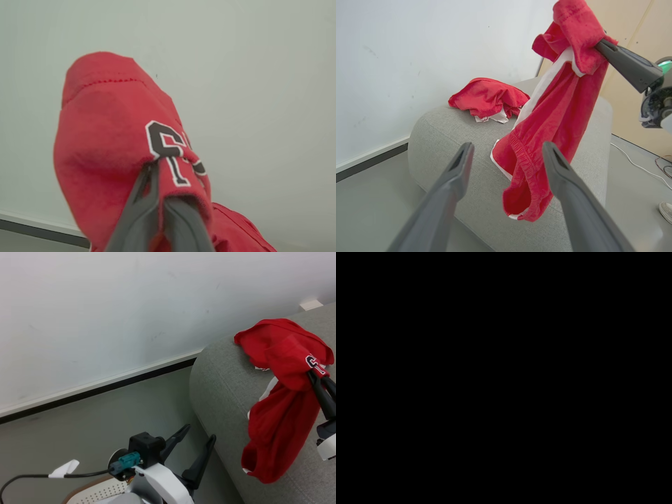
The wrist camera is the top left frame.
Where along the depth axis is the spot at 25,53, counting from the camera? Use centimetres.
63.1

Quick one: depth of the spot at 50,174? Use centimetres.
70.7

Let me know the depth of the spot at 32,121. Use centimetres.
67.0

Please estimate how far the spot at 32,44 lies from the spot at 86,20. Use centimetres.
15.1

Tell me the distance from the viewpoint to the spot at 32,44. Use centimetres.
62.5

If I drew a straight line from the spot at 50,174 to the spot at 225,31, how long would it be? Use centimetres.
61.3

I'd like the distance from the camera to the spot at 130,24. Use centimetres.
61.0

